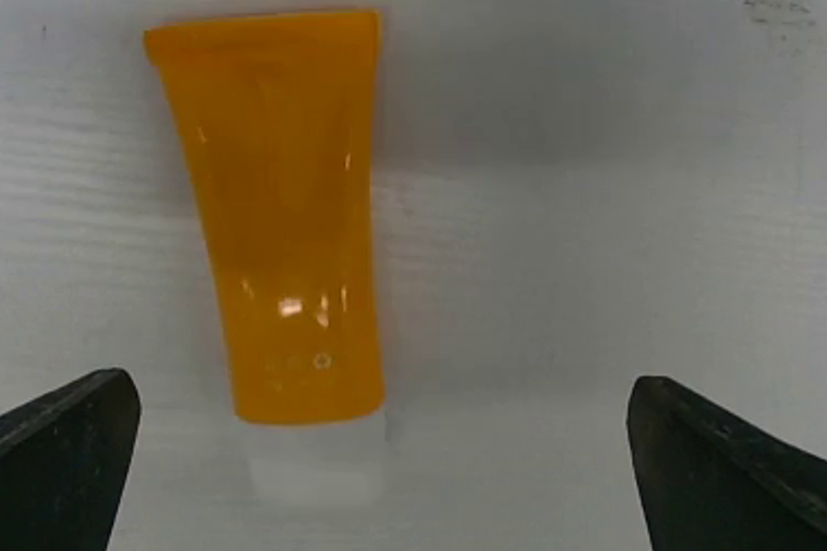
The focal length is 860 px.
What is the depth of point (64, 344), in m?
0.203
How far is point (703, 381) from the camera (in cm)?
22.9
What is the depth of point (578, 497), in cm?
24.4
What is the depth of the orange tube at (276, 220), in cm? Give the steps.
Physical size ~ 9.0 cm
Edge pixels: (262, 15), (290, 425)
Apparent size = sqrt((290 - 262)**2 + (425 - 15)**2) = 411 px
Depth = focal length * physical size / apparent size = 860 * 9.0 / 411 = 18.8 cm
